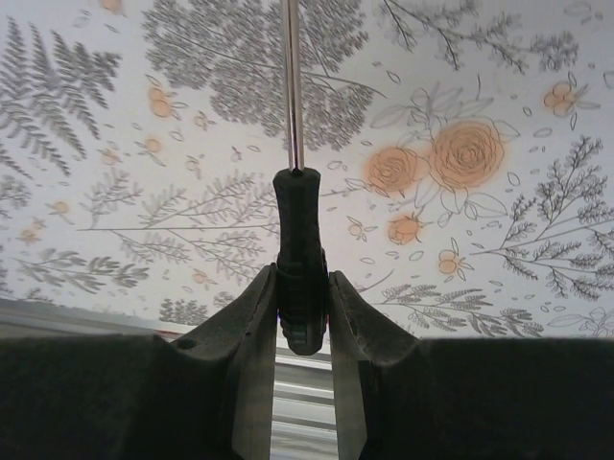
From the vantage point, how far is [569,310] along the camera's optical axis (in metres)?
0.243

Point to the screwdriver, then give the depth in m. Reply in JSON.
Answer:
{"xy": [300, 240], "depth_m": 0.127}

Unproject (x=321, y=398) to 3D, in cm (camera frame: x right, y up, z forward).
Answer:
(1.1, -13.9, 30.8)

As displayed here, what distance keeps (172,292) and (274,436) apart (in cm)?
16.4

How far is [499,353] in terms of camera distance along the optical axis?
0.033 meters

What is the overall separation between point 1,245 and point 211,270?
16.6cm

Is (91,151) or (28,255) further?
(28,255)

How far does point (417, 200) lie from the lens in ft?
0.739

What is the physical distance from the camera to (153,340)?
3.9 centimetres

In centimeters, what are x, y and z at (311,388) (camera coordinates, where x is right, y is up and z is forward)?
(0.2, -13.0, 30.6)

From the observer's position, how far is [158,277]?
0.904 ft

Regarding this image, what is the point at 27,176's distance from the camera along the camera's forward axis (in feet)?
0.837

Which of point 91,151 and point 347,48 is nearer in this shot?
point 347,48

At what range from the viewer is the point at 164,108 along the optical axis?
22.2 cm

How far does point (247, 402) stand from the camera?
0.072 m

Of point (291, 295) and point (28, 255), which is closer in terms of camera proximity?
point (291, 295)

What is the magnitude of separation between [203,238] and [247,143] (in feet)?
0.244

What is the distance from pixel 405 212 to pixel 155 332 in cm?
21.4
